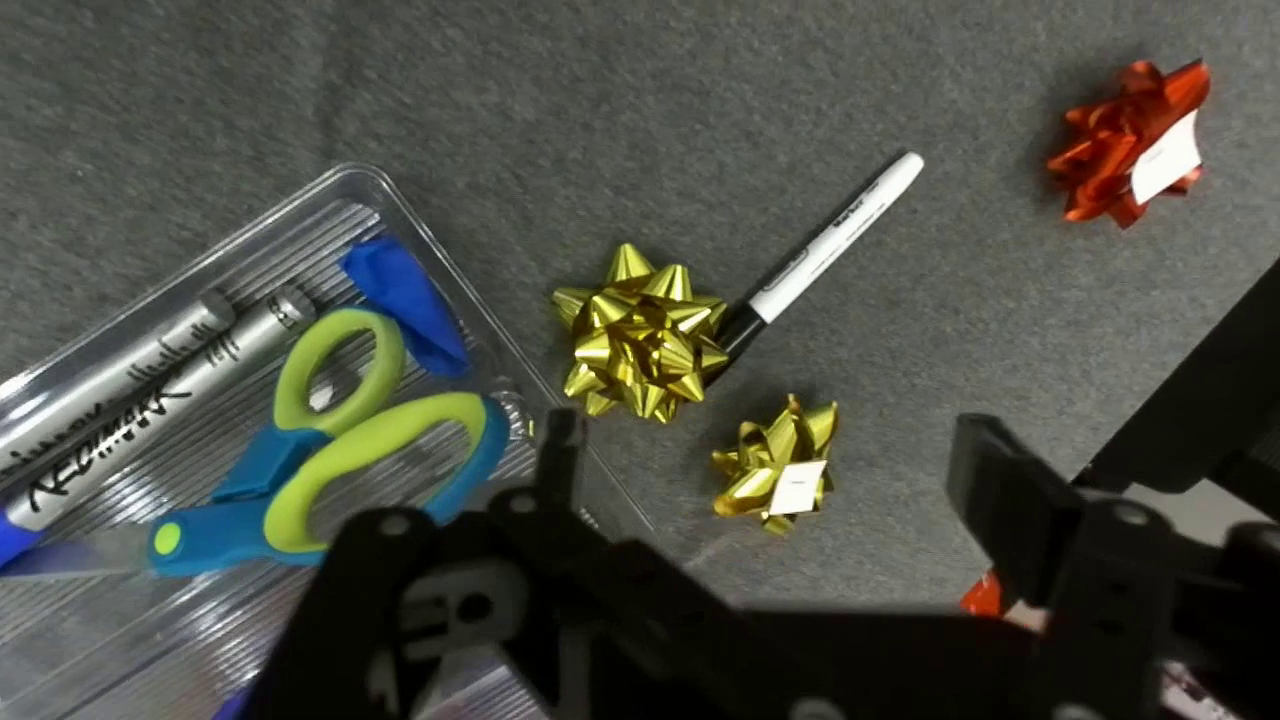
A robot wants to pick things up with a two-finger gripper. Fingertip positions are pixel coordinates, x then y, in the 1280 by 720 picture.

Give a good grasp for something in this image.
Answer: [[666, 226], [679, 412]]

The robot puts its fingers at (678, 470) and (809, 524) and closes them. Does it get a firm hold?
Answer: Yes

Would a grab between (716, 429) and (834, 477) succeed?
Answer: Yes

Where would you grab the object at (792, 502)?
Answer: [[685, 480], [842, 442]]

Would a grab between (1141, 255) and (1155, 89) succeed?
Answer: No

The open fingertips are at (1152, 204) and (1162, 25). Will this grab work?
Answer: Yes

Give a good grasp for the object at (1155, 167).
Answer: [[1073, 237], [1159, 29]]

